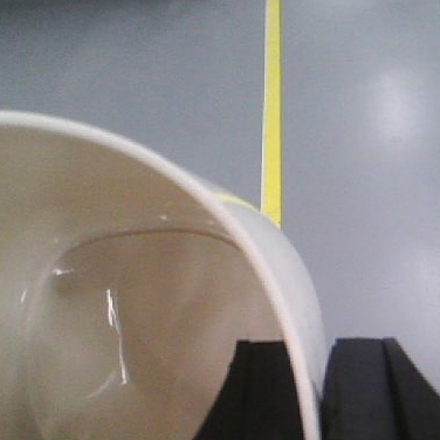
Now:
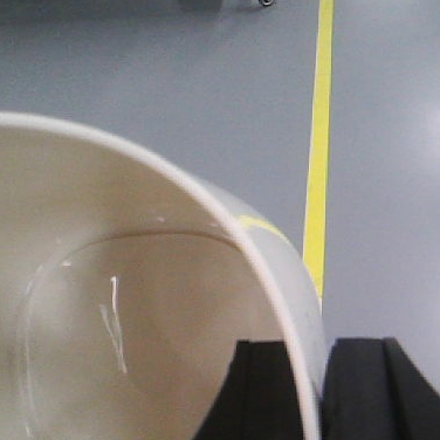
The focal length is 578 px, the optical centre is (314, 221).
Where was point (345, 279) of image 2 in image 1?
[301, 209]
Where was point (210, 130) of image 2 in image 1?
[170, 95]
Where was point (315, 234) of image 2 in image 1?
[273, 175]
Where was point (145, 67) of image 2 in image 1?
[105, 44]
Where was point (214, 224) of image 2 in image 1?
moved
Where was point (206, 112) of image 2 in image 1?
[166, 80]
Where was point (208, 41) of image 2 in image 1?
[164, 19]
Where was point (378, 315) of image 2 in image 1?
[331, 235]
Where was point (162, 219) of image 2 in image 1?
moved
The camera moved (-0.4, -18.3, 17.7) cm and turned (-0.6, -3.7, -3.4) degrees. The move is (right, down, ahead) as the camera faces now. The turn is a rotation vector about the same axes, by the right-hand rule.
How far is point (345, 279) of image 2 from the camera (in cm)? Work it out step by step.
In image 1: (301, 209)
Lens distortion: small
Corrected for the turn = (301, 209) rotated by (0.6, 3.7, 3.4) degrees = (339, 203)
Parallax in y = 203 - 279 = -76 px
Pixels from centre = 203 - 221 = -18 px
Depth = (focal length · move down - pixels from centre · move ahead) / parallax = (578 · (-18.3) - (-18) · 17.7) / (-76) = (-10577.4 - (-318.6)) / (-76) = -10258.8 / (-76) = 135.0 cm
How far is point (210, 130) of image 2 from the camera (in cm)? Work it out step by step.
In image 1: (170, 95)
Lens distortion: small
Corrected for the turn = (170, 95) rotated by (0.6, 3.7, 3.4) degrees = (217, 83)
Parallax in y = 83 - 130 = -47 px
Pixels from centre = 83 - 221 = -138 px
Depth = (focal length · move down - pixels from centre · move ahead) / parallax = (578 · (-18.3) - (-138) · 17.7) / (-47) = (-10577.4 - (-2442.6)) / (-47) = -8134.8 / (-47) = 173.1 cm
